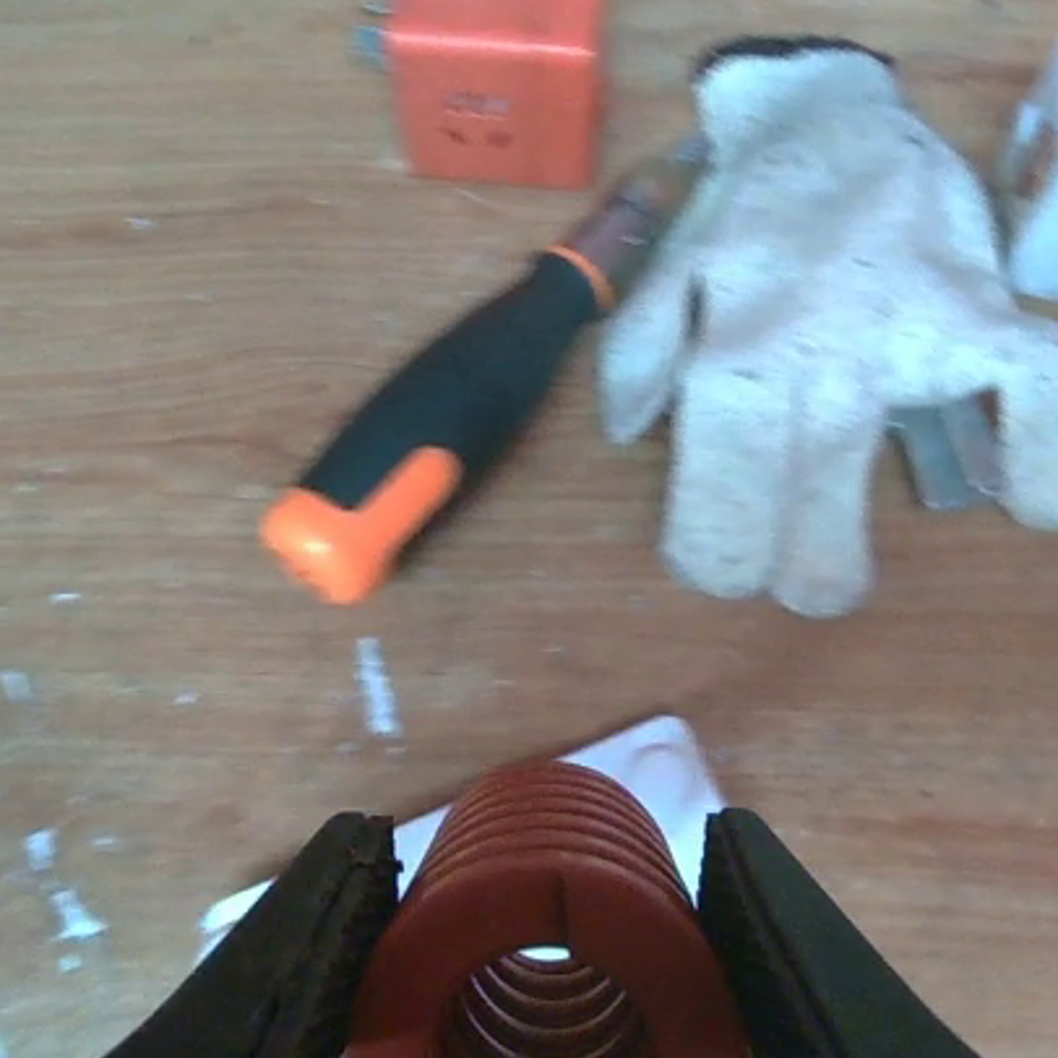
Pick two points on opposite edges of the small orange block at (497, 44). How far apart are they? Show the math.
True size: about 6.0 cm
Endpoints: (386, 37), (602, 52)
Size in pixels = sqrt((602 - 386)^2 + (52 - 37)^2) = 217 px
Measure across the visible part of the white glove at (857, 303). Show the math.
True size: about 12.2 cm
Endpoints: (604, 418), (995, 241)
Size in pixels = sqrt((995 - 604)^2 + (418 - 241)^2) = 429 px
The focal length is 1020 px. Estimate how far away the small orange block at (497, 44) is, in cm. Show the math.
Distance from the camera = focal length * true size / size in pixels = 1020 * 6.0 / 217 = 28.2 cm
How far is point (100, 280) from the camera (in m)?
0.318
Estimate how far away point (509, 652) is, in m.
0.269
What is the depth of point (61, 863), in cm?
24.8
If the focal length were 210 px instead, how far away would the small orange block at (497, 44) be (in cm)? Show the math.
Distance from the camera = focal length * true size / size in pixels = 210 * 6.0 / 217 = 5.8 cm
